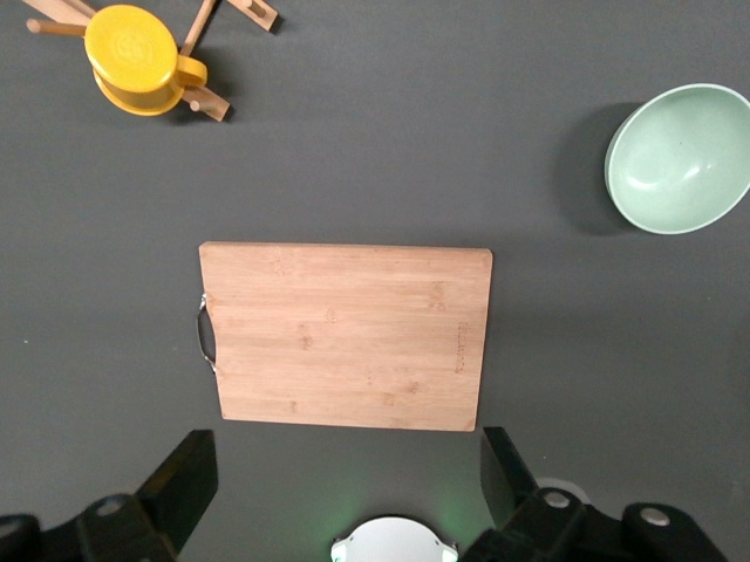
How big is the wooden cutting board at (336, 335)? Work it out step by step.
Real span ≈ 32.3 cm
Opposite edges: (213, 332), (483, 340)
Apparent span = √((483 - 213)² + (340 - 332)²) = 270 px
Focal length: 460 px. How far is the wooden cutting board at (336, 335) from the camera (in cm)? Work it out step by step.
Depth = focal length · real span / apparent span = 460 · 32.3 / 270 = 55.0 cm
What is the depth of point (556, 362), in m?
0.550
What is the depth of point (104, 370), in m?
0.594
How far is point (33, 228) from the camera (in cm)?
53.1
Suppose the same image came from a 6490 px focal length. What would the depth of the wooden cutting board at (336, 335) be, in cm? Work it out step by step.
Depth = focal length · real span / apparent span = 6490 · 32.3 / 270 = 776.4 cm
